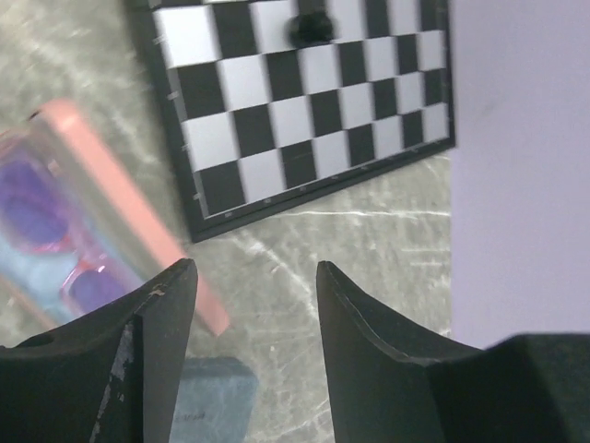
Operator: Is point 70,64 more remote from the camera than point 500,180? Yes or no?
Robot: no
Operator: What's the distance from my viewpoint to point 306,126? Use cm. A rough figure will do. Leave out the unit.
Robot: 33
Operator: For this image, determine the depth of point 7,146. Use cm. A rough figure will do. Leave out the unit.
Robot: 23
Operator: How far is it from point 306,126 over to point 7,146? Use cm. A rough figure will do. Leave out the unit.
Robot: 21
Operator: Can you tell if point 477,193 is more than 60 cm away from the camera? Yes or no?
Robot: no
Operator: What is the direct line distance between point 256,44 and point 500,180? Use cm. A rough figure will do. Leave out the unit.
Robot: 31
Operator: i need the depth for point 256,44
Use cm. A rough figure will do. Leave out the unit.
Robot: 29
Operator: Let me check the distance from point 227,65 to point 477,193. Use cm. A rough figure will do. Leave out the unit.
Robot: 33
